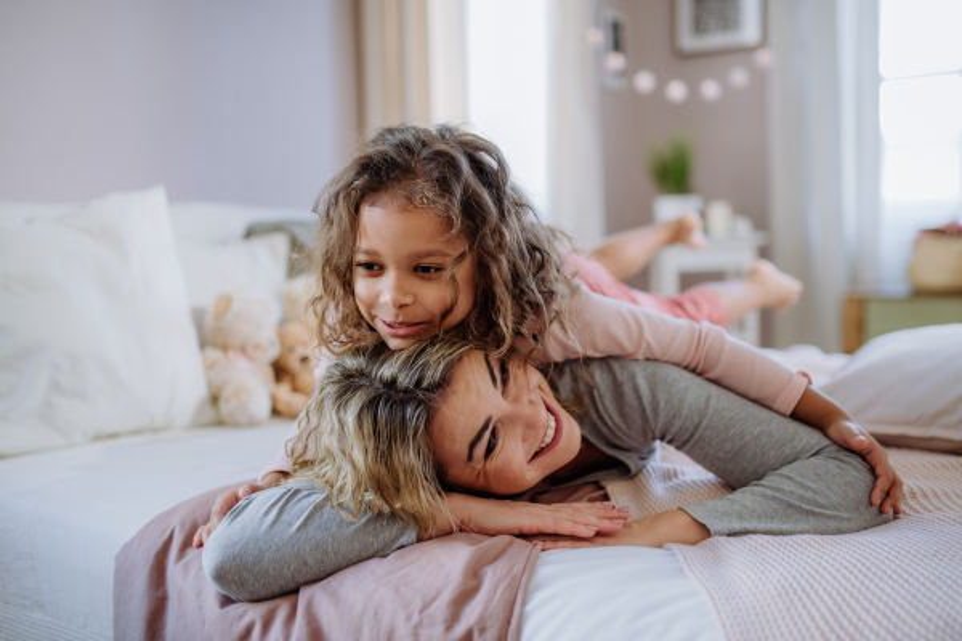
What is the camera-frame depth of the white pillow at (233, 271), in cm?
177.4
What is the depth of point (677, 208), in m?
3.385
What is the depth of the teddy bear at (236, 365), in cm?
153.9
